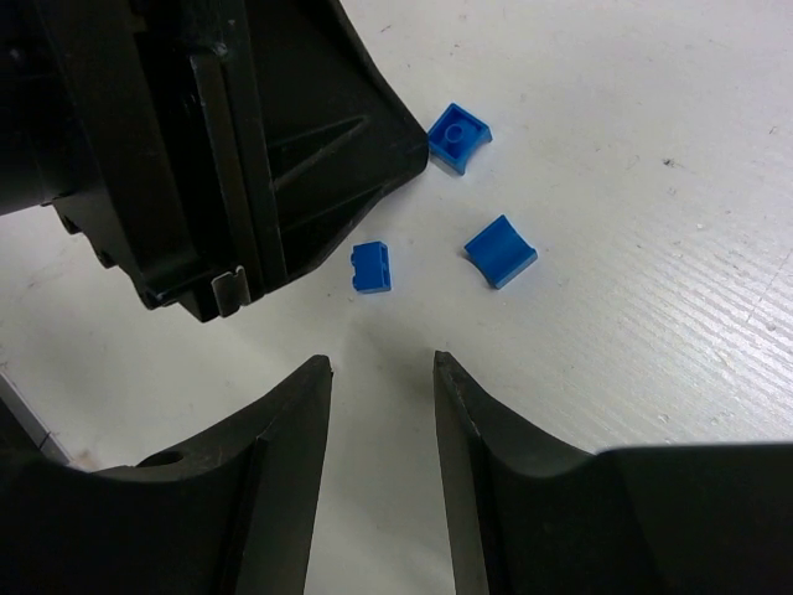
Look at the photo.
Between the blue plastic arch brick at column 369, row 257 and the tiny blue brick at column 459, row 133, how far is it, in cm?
5.0 cm

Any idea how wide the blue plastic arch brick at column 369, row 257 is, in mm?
12 mm

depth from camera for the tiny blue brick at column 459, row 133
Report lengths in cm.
15.9 cm

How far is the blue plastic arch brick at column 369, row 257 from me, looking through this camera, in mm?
165 mm

